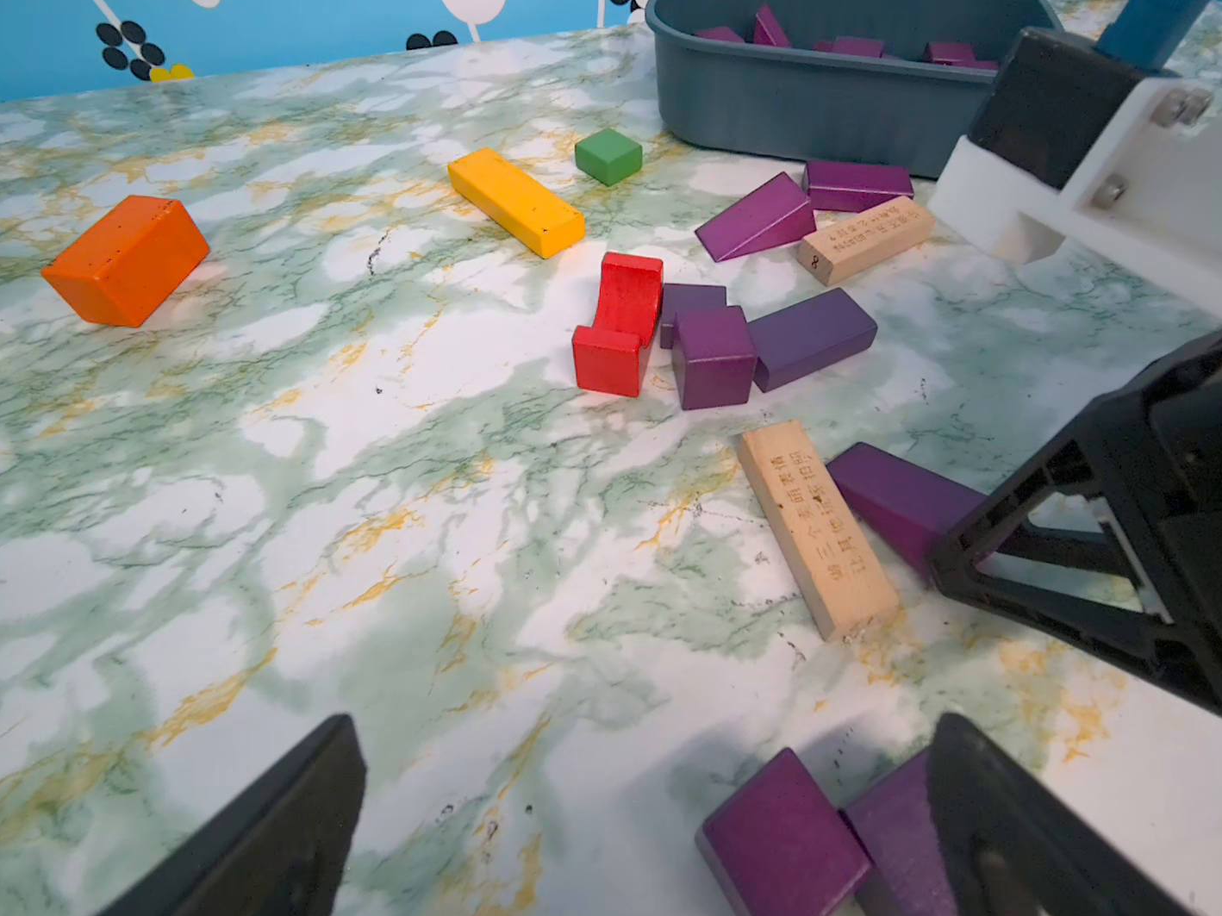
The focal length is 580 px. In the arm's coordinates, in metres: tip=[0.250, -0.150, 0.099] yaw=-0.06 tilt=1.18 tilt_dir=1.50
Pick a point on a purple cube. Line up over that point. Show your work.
Purple cube: at (780, 848)
Where the gripper would land: (627, 829)
Gap right in the image ≈ 0.035 m
Gap up in the image ≈ -0.007 m
Image right, in the arm's axes = (cos(yaw), sin(yaw)) = (cos(-0.06), sin(-0.06)) = (0.998, -0.060)
Image up, in the arm's axes = (-sin(yaw), cos(yaw)) = (0.060, 0.998)
Move = gap right * image right + gap up * image up = 0.035 * (0.998, -0.060) + (-0.007) * (0.060, 0.998) = (0.035, -0.009) m
Goal = tip + move = (0.250, -0.150) + (0.035, -0.009) = (0.285, -0.159) m
Distance to move = sqrt(0.035^2 + (-0.009)^2) = 0.036 m
Already lined up (within 0.02 m)? 0.036 >= 0.02, so no
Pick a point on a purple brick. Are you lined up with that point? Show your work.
Purple brick: at (820, 331)
Where the gripper would land: (627, 829)
Gap right in the image ≈ 0.087 m
Gap up in the image ≈ 0.175 m
Image right, in the arm's axes = (cos(yaw), sin(yaw)) = (cos(-0.06), sin(-0.06)) = (0.998, -0.060)
Image up, in the arm's axes = (-sin(yaw), cos(yaw)) = (0.060, 0.998)
Move = gap right * image right + gap up * image up = 0.087 * (0.998, -0.060) + 0.175 * (0.060, 0.998) = (0.097, 0.169) m
Goal = tip + move = (0.250, -0.150) + (0.097, 0.169) = (0.347, 0.019) m
Distance to move = sqrt(0.097^2 + 0.169^2) = 0.195 m
Lined up (within 0.02 m)? 0.195 >= 0.02, so no
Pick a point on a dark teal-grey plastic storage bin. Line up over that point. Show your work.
Dark teal-grey plastic storage bin: at (803, 105)
Where the gripper would land: (627, 829)
Gap right in the image ≈ 0.101 m
Gap up in the image ≈ 0.325 m
Image right, in the arm's axes = (cos(yaw), sin(yaw)) = (cos(-0.06), sin(-0.06)) = (0.998, -0.060)
Image up, in the arm's axes = (-sin(yaw), cos(yaw)) = (0.060, 0.998)
Move = gap right * image right + gap up * image up = 0.101 * (0.998, -0.060) + 0.325 * (0.060, 0.998) = (0.120, 0.318) m
Goal = tip + move = (0.250, -0.150) + (0.120, 0.318) = (0.370, 0.168) m
Distance to move = sqrt(0.120^2 + 0.318^2) = 0.340 m
Already lined up (within 0.02 m)? 0.340 >= 0.02, so no
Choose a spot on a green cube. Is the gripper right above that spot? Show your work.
Green cube: at (607, 155)
Where the gripper would land: (627, 829)
Gap right in the image ≈ -0.013 m
Gap up in the image ≈ 0.316 m
Image right, in the arm's axes = (cos(yaw), sin(yaw)) = (cos(-0.06), sin(-0.06)) = (0.998, -0.060)
Image up, in the arm's axes = (-sin(yaw), cos(yaw)) = (0.060, 0.998)
Move = gap right * image right + gap up * image up = -0.013 * (0.998, -0.060) + 0.316 * (0.060, 0.998) = (0.006, 0.316) m
Goal = tip + move = (0.250, -0.150) + (0.006, 0.316) = (0.256, 0.166) m
Distance to move = sqrt(0.006^2 + 0.316^2) = 0.316 m
Lined up (within 0.02 m)? 0.316 >= 0.02, so no
